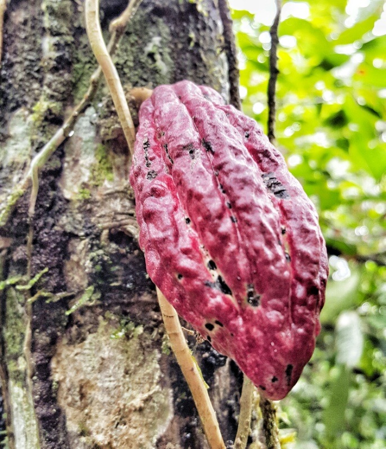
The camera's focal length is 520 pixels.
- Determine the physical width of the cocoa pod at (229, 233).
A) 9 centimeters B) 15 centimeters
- A)
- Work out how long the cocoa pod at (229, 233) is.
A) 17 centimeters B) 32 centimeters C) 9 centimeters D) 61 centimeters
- A)
